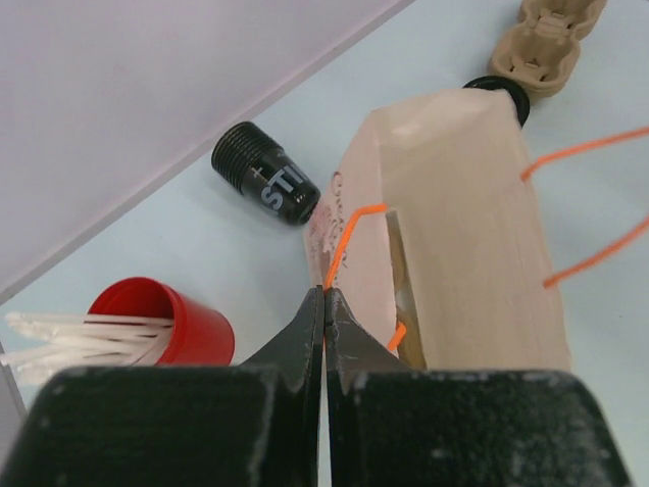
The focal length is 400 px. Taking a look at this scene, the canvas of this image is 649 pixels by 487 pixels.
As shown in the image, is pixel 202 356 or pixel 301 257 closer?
pixel 202 356

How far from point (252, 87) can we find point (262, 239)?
267 mm

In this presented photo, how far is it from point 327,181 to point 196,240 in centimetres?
21.3

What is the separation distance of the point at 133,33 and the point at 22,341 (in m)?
0.464

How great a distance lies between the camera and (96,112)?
0.525 m

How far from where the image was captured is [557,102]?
575mm

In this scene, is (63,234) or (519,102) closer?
(519,102)

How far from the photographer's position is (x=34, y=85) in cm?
45.9

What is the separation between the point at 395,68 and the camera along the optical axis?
0.650 m

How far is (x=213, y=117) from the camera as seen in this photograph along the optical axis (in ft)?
2.141

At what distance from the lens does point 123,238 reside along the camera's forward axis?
2.030 ft

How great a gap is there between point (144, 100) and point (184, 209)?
163 mm

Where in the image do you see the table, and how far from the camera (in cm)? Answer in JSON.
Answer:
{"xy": [183, 244], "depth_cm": 59.6}

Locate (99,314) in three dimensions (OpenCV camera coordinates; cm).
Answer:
(-23.1, 7.3, 40.9)

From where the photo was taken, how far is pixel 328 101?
649mm

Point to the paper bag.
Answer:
(458,234)

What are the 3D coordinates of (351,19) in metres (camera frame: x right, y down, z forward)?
(0.046, -0.384, 0.684)

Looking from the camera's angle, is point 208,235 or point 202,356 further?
point 208,235

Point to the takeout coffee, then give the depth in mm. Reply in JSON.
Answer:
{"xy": [266, 186], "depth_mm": 527}

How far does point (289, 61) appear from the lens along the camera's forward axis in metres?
0.667
